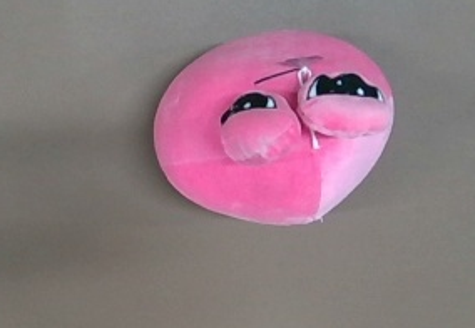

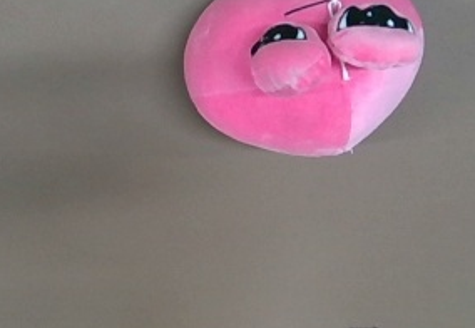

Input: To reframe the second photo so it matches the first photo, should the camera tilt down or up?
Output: up
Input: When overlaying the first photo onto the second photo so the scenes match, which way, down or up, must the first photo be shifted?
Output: up
